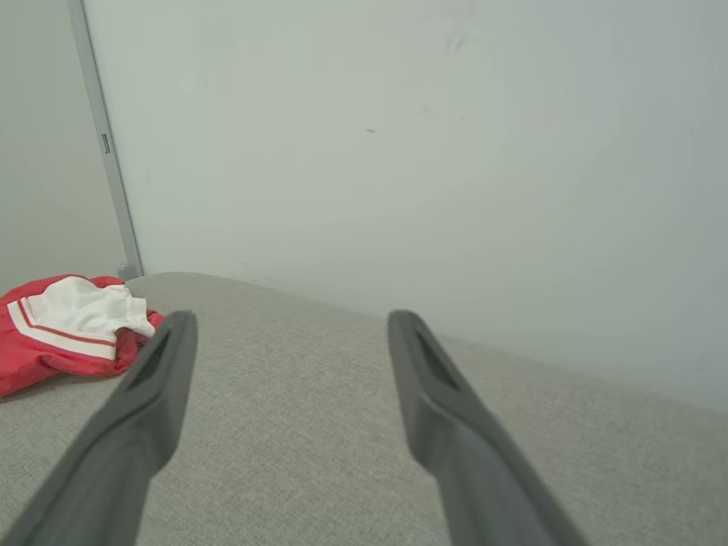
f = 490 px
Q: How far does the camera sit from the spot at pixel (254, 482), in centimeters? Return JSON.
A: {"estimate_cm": 27.0}
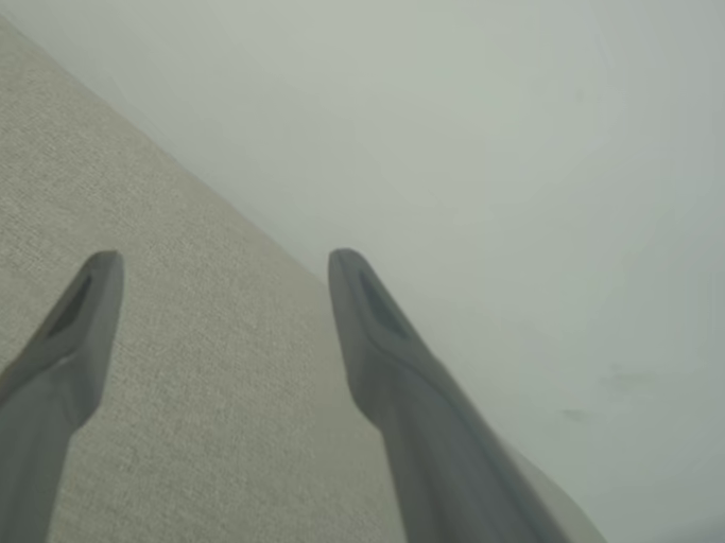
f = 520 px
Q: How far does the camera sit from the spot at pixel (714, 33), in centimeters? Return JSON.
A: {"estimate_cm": 60.0}
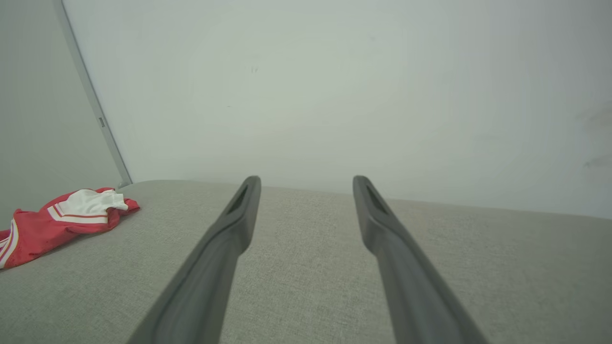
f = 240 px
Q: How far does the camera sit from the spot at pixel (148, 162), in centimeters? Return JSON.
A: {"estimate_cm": 92.8}
